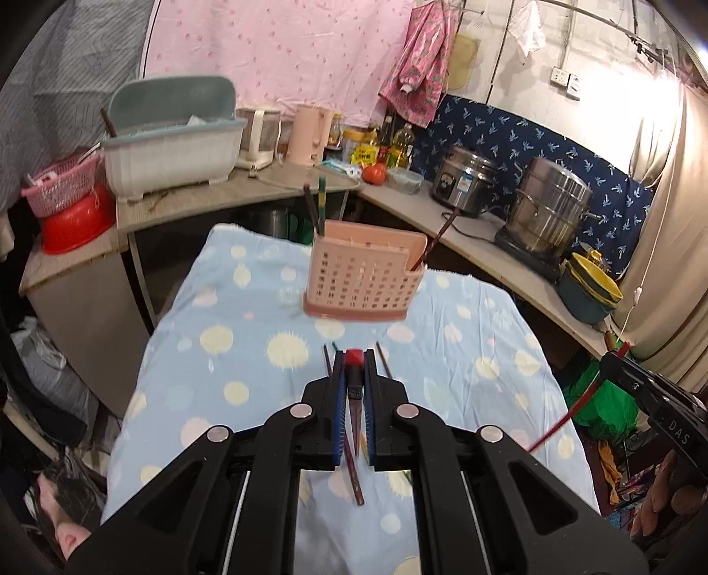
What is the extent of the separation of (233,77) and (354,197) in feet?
2.224

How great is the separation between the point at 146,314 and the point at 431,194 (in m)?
1.206

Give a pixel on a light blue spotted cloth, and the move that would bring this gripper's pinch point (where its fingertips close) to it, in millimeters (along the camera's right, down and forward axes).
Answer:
(464, 354), offset (196, 85, 316)

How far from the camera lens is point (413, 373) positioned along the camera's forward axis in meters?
0.396

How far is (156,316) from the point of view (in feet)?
2.165

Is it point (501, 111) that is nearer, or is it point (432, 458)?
point (432, 458)

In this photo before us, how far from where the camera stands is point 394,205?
2.950 ft

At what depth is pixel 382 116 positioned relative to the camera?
1208mm

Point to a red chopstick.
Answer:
(354, 359)

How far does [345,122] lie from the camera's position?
1177 mm

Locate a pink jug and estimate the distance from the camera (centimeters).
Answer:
[307, 135], 89.5 centimeters

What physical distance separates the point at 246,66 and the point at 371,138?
0.630m

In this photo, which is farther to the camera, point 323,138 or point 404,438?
point 323,138

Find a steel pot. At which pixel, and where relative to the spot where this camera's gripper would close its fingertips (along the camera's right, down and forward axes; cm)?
(553,208), offset (64.0, -28.8, 54.8)

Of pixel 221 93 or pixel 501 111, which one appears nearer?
pixel 221 93

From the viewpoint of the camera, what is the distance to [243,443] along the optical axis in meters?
0.066

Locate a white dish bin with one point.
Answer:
(168, 151)

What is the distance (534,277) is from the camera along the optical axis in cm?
75.9

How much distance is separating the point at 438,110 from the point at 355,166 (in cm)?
60.4

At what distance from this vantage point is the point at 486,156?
1090 millimetres

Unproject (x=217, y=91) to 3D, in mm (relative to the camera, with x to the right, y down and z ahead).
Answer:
(-411, -586, 582)

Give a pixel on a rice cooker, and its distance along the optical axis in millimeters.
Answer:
(469, 182), 949 millimeters

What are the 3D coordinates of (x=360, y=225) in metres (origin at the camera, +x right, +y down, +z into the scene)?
(0.009, -0.097, 0.425)
